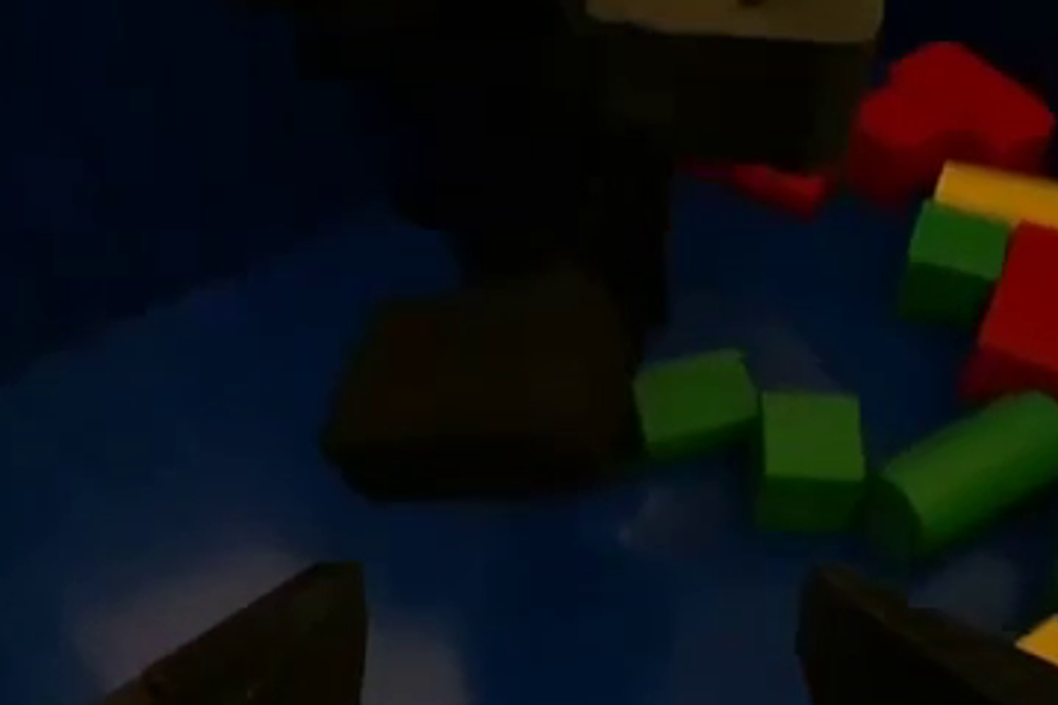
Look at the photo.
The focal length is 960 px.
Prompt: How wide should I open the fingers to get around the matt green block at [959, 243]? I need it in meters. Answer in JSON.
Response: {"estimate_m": 0.029}

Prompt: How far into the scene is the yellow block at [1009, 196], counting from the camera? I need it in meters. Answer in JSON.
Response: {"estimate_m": 0.333}

